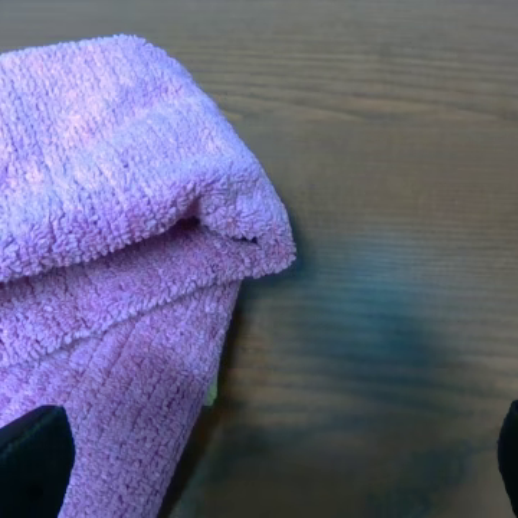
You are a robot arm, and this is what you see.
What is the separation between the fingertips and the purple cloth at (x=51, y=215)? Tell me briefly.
Looks like 9.9cm.
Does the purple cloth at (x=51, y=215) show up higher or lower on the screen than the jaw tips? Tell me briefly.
The purple cloth at (x=51, y=215) is higher in the image.
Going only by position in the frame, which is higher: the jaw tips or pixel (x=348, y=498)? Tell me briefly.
In the frame, the jaw tips appear higher than pixel (x=348, y=498).
